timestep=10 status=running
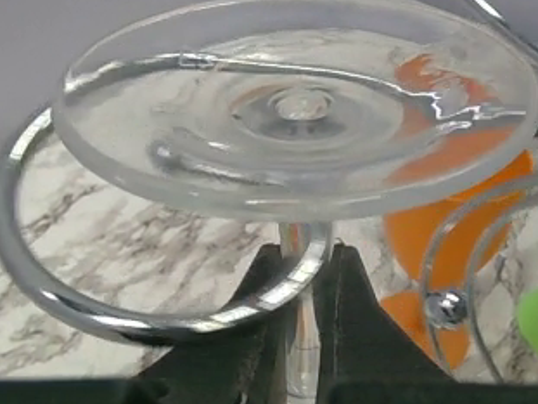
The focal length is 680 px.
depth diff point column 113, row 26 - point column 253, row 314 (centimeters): 56.7
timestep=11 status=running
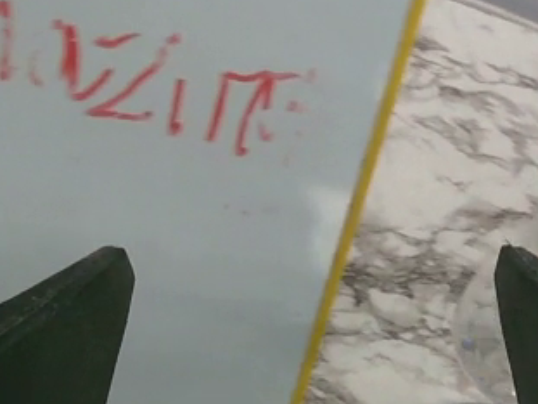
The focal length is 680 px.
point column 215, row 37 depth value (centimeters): 26.6
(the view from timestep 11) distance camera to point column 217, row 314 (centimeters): 31.8
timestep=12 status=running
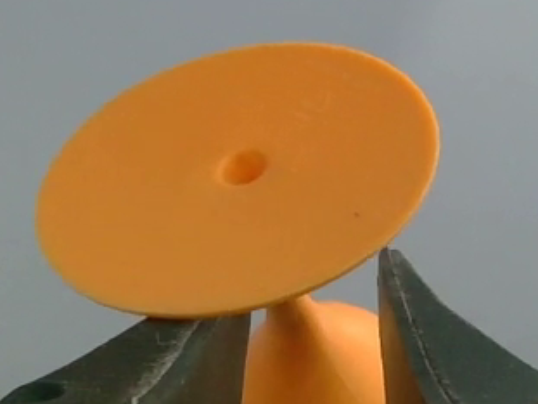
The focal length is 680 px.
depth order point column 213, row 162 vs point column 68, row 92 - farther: point column 68, row 92
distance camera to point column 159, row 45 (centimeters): 70.7
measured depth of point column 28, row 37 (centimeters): 73.6
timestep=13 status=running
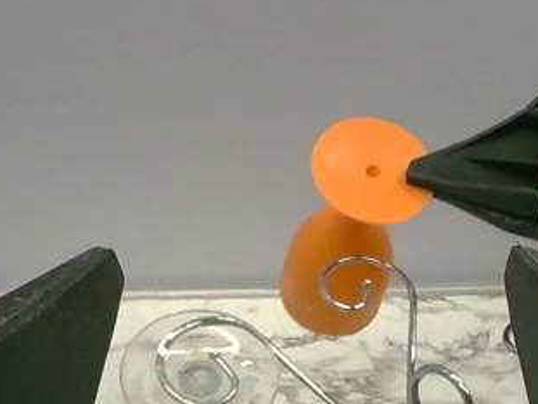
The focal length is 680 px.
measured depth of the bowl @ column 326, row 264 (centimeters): 43.2
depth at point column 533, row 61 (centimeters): 76.3
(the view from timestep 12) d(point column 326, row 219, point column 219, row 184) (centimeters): 2.5
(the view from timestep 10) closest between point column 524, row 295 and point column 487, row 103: point column 487, row 103
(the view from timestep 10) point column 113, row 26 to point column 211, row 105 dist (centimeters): 55.5
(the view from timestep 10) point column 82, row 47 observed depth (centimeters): 65.2
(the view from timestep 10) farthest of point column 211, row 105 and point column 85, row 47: point column 85, row 47
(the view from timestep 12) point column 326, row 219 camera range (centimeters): 12.8
